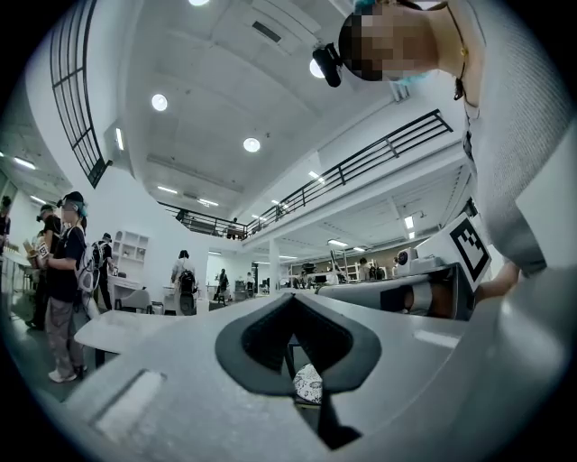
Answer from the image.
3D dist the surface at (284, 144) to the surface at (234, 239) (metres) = 4.65
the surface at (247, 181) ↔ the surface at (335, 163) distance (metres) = 4.84
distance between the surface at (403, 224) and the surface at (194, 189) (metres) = 9.98
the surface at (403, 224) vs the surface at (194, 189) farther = surface at (194, 189)
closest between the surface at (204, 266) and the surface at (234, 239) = surface at (204, 266)
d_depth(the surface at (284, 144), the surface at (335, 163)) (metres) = 1.38
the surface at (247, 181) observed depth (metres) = 6.74
